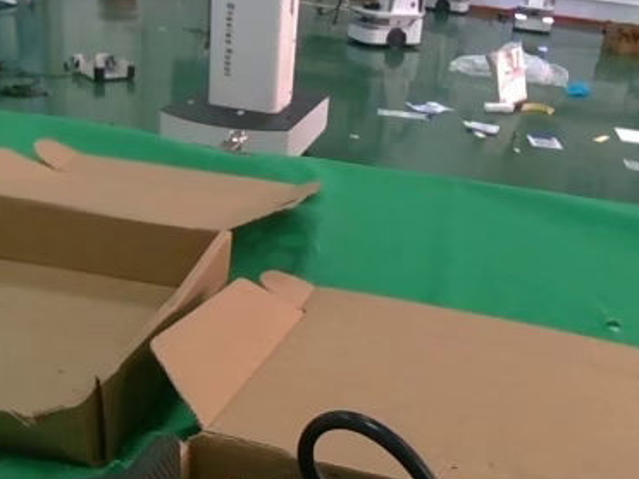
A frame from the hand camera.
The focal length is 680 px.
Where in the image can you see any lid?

x=500, y=386

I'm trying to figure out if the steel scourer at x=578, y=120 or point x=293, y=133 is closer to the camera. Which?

no steel scourer in view

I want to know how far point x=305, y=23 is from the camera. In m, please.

5.843

